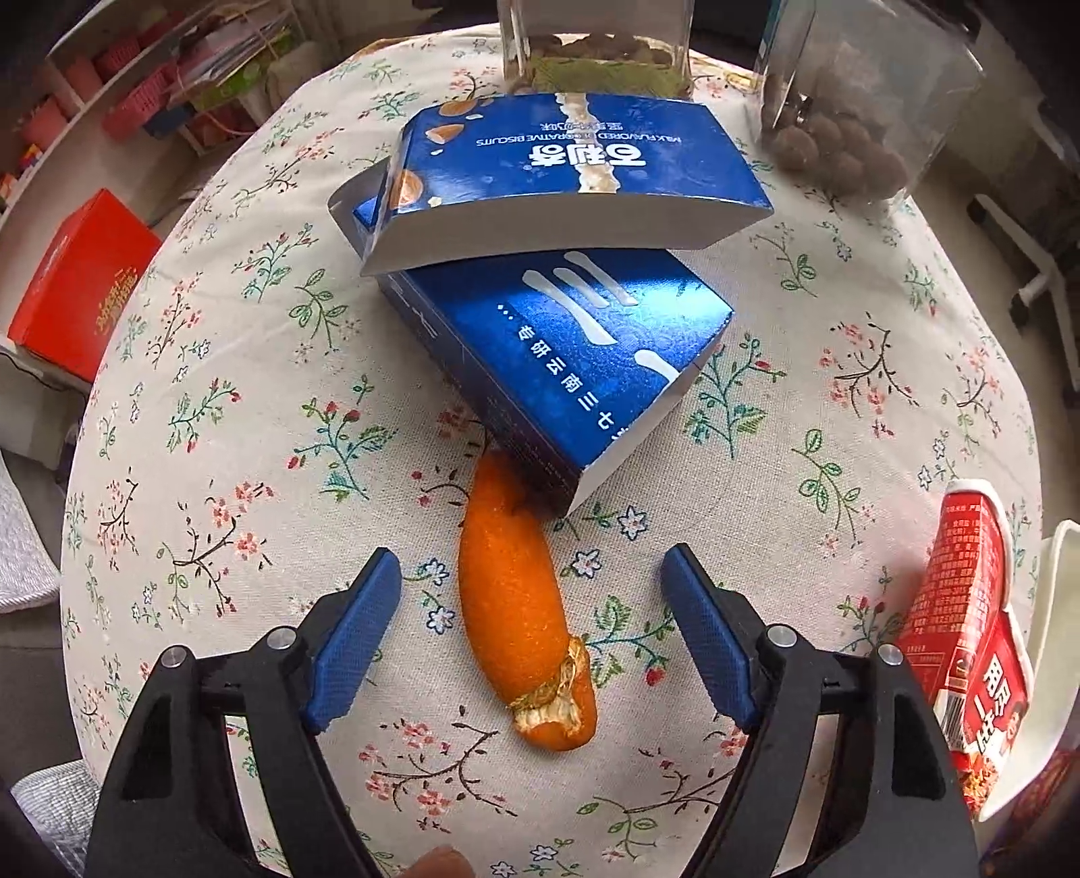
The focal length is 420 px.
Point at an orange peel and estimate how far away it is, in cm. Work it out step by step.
Position in the image: (524, 607)
Opposite edges: (463, 624), (560, 590)
Size in the image = √((560 - 463)² + (624 - 590)²) = 103 px
Physical size ≈ 2.6 cm
Distance from the camera = focal length × physical size / size in the image = 420 × 2.6 / 103 = 10.6 cm
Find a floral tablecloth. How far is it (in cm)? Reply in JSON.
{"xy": [237, 440], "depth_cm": 13.4}
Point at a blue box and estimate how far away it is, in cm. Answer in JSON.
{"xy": [567, 365], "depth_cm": 8.8}
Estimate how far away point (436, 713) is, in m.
0.108
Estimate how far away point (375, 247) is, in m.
0.087
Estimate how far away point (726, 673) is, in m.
0.069
